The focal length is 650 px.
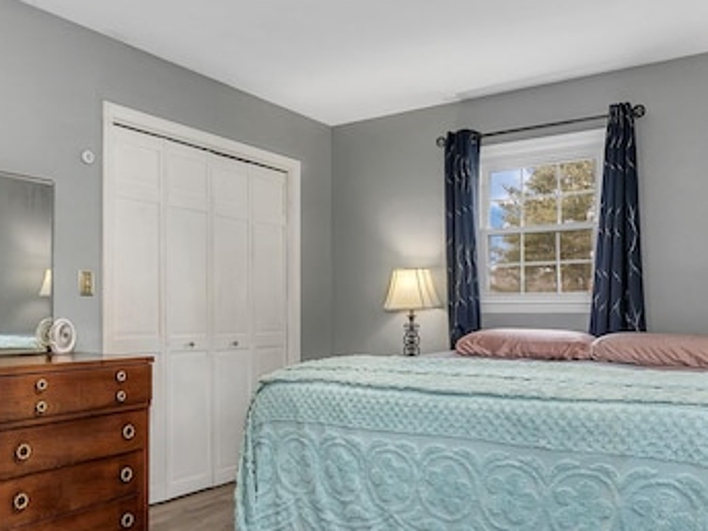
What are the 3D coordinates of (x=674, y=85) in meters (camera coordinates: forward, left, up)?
(3.93, -1.79, 1.00)

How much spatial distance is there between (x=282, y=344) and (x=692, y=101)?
9.48 feet

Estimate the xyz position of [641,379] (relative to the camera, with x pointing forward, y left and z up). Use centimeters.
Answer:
(228, -97, -39)

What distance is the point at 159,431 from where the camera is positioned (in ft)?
11.8

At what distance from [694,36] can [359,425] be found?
281 cm

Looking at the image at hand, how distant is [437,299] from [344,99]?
1.49 metres

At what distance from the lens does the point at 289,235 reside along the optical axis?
4.70 metres

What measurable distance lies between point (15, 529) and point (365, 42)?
2.83 meters

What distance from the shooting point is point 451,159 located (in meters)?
4.47

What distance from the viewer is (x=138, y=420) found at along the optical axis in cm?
273

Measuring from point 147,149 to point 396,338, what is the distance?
2.18m

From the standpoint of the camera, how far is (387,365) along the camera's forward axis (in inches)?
104

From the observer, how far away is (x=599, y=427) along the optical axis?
6.21 feet

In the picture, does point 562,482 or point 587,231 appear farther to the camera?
point 587,231

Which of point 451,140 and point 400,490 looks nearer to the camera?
point 400,490

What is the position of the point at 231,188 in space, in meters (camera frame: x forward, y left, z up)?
(4.24, 0.80, 0.49)

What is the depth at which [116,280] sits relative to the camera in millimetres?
3416

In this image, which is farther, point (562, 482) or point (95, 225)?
point (95, 225)

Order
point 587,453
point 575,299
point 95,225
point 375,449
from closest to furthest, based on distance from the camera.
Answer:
point 587,453 < point 375,449 < point 95,225 < point 575,299

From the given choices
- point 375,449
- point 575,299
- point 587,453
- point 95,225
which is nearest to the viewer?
point 587,453

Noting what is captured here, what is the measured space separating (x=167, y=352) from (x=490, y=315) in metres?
2.10

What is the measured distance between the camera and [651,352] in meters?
3.28

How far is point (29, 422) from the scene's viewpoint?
229cm
